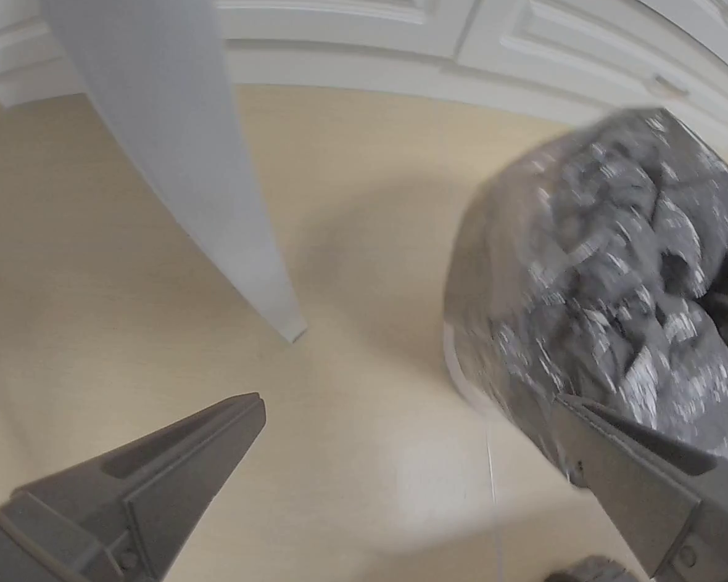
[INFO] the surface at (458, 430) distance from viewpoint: 320 millimeters.
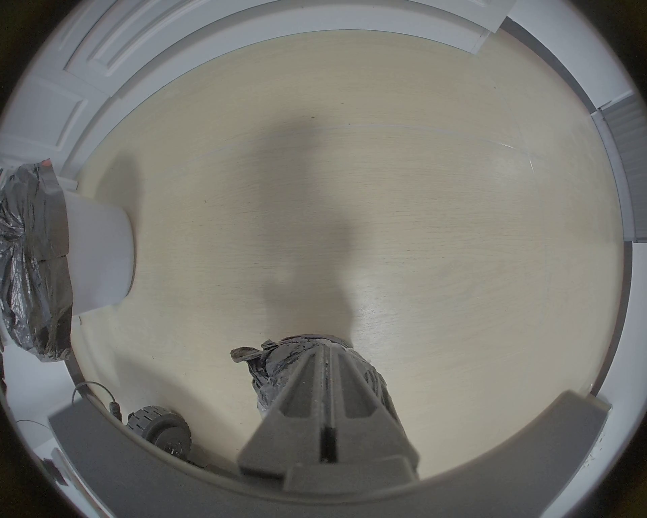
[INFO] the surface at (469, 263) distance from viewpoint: 168 millimeters.
